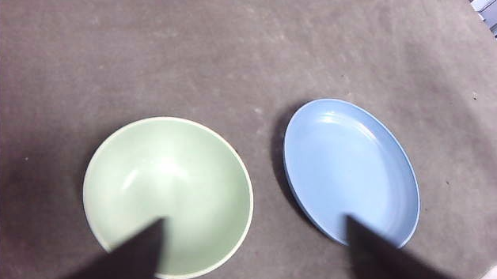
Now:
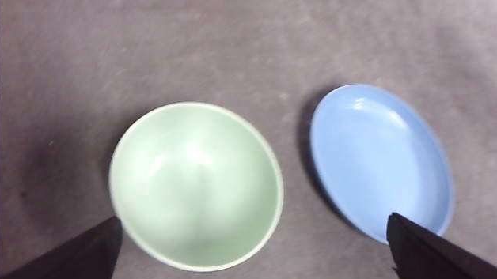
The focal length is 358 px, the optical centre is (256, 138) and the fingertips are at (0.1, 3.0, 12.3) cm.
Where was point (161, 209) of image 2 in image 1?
[135, 222]
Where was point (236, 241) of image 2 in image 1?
[208, 251]
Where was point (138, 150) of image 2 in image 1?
[112, 164]
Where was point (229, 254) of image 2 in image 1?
[202, 262]
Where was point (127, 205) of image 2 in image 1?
[100, 219]
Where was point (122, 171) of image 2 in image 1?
[96, 185]
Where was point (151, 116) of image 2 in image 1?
[125, 131]
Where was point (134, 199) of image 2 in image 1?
[107, 212]
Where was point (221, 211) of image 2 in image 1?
[196, 223]
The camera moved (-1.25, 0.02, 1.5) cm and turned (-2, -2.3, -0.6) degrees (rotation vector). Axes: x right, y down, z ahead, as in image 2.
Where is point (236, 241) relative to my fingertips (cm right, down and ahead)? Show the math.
In image 1: (208, 251)
Lens distortion: small
With the camera's turn undone = (208, 251) rotated by (2, 2.3, 0.6) degrees = (222, 236)
Disparity in x = 222 - 236 = -14 px
Pixels from centre = 222 - 256 = -34 px
Depth = (focal length × move right - pixels from centre × move ahead) / disparity = (358 × (-1.25) - (-34) × 1.5) / (-14) = (-447.5 - (-51)) / (-14) = -396.5 / (-14) = 28.3 cm
Right of the camera = (x - centre x) × depth / focal length = (236 - 256) × 28.3 / 358 = -1.6 cm
Down from the camera = (y - centre y) × depth / focal length = (241 - 138) × 28.3 / 358 = 8.1 cm
From the fingertips = (right, down, depth) - fingertips = (-1.6, 8.1, 28.3) - (0.1, 3.0, 12.3) = (-1.7, 5.1, 16.0) cm
Between the fingers? no
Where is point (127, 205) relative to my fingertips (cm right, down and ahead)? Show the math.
In image 1: (100, 219)
Lens distortion: small, but there's too little parallax to triangulate reliably
Depth by eye ≈ 26.8 cm
Right of the camera = (x - centre x) × depth / focal length = (127 - 256) × 26.8 / 358 = -9.7 cm
Down from the camera = (y - centre y) × depth / focal length = (205 - 138) × 26.8 / 358 = 5.0 cm
From the fingertips = (right, down, depth) - fingertips = (-9.7, 5.0, 26.8) - (0.1, 3.0, 12.3) = (-9.8, 2.0, 14.5) cm
Between the fingers? no
